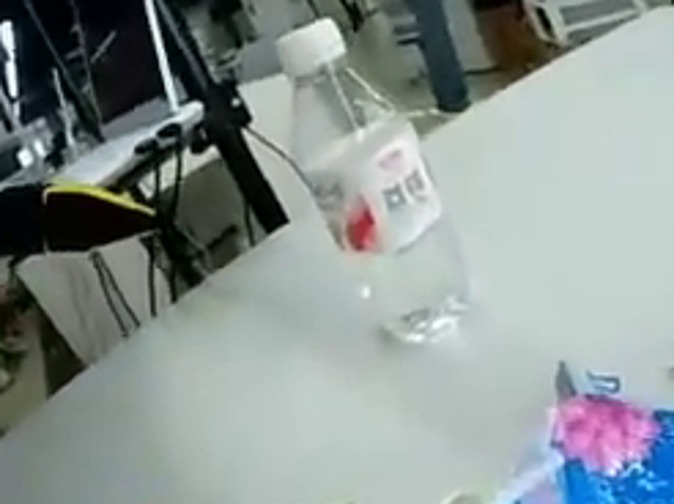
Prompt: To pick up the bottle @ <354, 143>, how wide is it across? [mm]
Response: ~58 mm

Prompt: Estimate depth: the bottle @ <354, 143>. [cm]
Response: ~25 cm

